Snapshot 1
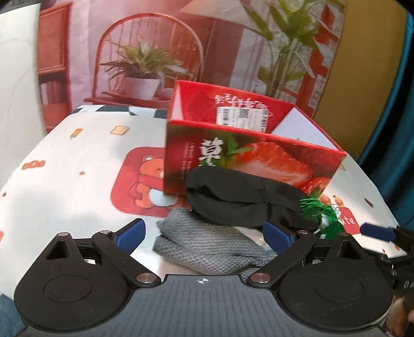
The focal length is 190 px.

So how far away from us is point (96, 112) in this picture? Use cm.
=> ~50.1 cm.
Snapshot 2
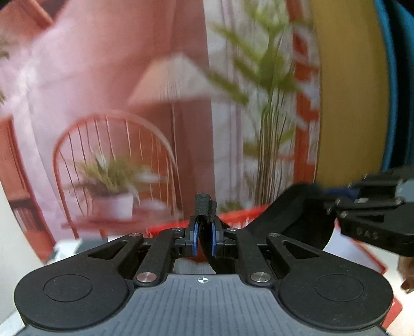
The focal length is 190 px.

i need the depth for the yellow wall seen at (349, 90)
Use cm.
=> ~47.7 cm.
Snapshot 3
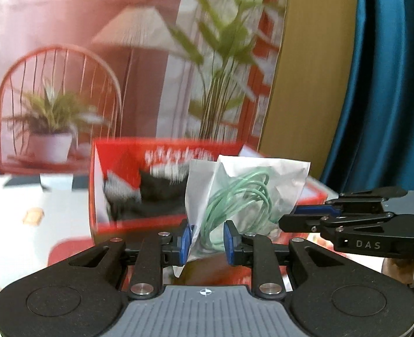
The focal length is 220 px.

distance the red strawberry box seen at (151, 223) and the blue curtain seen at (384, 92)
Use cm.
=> ~68.4 cm.
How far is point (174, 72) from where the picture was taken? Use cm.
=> ~58.7 cm.
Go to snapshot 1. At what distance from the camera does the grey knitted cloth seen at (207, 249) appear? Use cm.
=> ~20.0 cm.
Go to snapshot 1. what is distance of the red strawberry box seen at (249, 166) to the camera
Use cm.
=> ~27.5 cm.
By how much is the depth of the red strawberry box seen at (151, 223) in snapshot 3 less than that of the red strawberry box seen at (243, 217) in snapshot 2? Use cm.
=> 15.7 cm.
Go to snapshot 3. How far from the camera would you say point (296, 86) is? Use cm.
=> ~71.4 cm.
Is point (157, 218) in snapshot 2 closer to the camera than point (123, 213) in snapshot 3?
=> No.
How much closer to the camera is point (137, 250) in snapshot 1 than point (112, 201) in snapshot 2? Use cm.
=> 33.5 cm.
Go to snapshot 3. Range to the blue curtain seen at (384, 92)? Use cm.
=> ~45.0 cm.
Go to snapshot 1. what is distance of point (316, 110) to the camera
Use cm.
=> ~70.4 cm.
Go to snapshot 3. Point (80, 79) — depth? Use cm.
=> ~48.0 cm.
